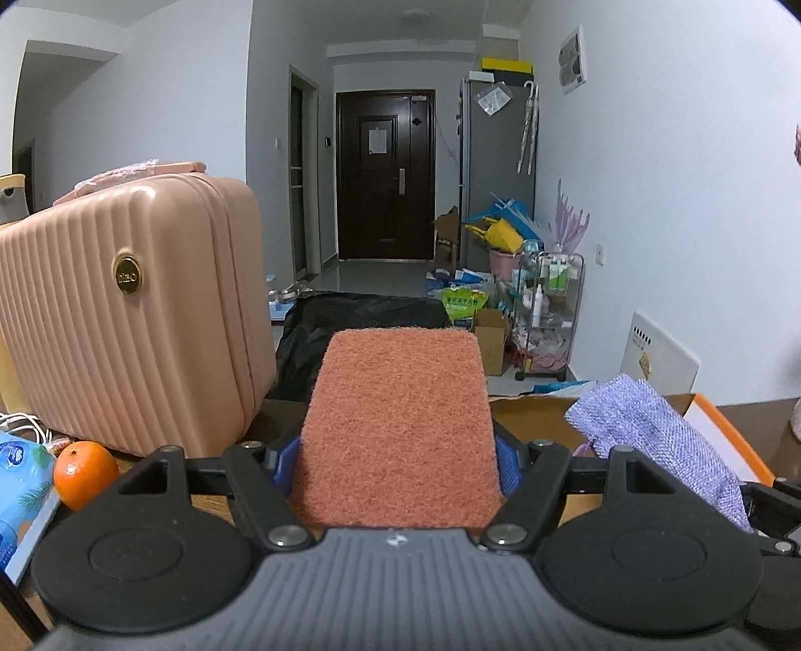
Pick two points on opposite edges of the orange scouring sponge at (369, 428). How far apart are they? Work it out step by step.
Actual size ≈ 6.6 cm
Edge pixels: (302, 428), (493, 428)
Size in the image = 493 - 302 = 191 px
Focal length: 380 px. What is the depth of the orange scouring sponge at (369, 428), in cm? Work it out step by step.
Depth = focal length · actual size / size in the image = 380 · 6.6 / 191 = 13.1 cm
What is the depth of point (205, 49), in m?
1.798
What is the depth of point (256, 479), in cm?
8.0
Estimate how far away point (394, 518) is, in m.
0.099
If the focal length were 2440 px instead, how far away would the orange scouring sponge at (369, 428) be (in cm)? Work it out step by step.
Depth = focal length · actual size / size in the image = 2440 · 6.6 / 191 = 84.3 cm
